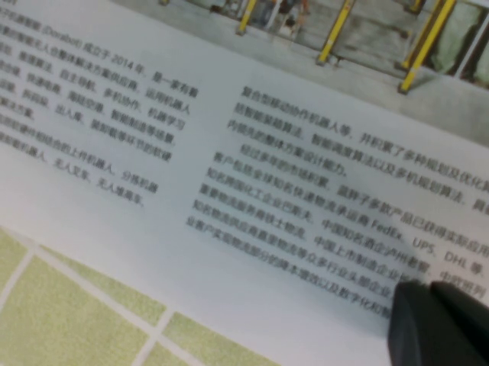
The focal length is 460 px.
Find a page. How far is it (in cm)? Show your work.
Pixel: (267, 203)
Endpoints: (180, 313), (275, 69)
Apparent size = sqrt((275 - 180)^2 + (313 - 69)^2) = 262 px
Actual size ≈ 7.8 cm
Depth = focal length * actual size / apparent size = 460 * 7.8 / 262 = 13.7 cm
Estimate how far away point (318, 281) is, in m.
0.132
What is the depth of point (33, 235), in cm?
14.9
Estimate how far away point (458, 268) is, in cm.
12.5
